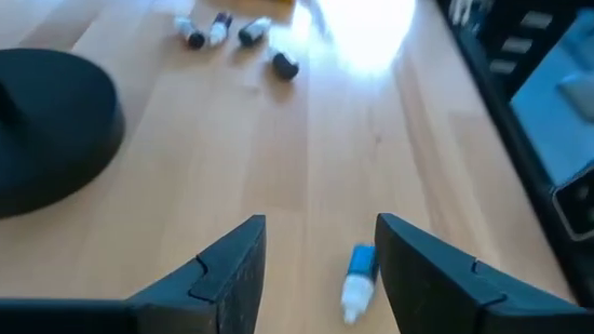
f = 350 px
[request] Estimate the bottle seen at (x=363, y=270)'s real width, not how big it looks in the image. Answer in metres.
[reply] 0.017 m
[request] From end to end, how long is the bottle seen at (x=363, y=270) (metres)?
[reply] 0.049 m
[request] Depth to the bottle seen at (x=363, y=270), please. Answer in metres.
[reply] 0.214 m
